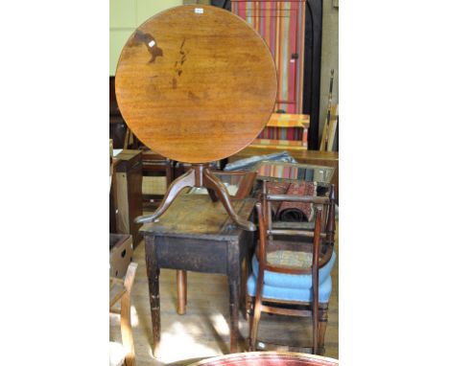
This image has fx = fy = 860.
From end to end, how long is the wooden side table seen at (198, 250)?
Answer:
The estimate for the length of the wooden side table seen at (198, 250) is 0.84 m.
Is the breadth of the wooden side table seen at (198, 250) smaller than 1.1 m? Reply YES or NO.
Answer:
YES
So how far away from us is the wooden side table seen at (198, 250) in this picture?
Answer:
Measured from the camera, the wooden side table seen at (198, 250) is 4.35 m away.
